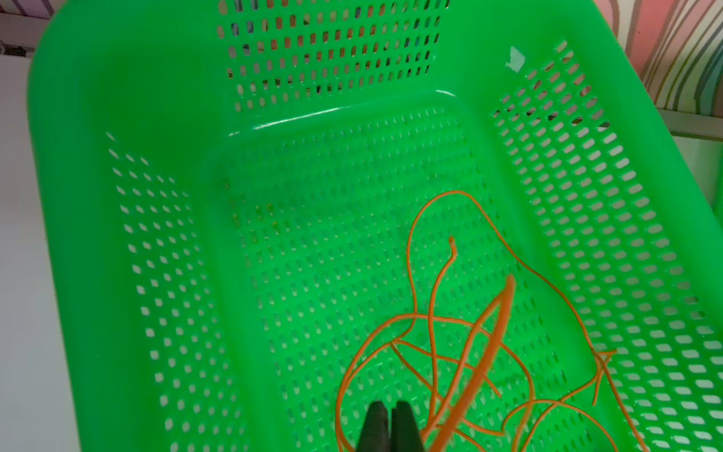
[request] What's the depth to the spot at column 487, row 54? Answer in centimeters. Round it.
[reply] Around 24 cm.
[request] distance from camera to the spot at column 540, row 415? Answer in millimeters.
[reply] 227 mm from the camera.
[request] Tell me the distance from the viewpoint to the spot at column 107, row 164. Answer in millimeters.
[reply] That's 148 mm.
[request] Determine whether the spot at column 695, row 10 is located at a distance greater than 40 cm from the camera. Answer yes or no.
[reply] No
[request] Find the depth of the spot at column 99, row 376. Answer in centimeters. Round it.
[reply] Maybe 12 cm.
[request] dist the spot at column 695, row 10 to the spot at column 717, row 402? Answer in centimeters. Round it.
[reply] Around 24 cm, point to point.
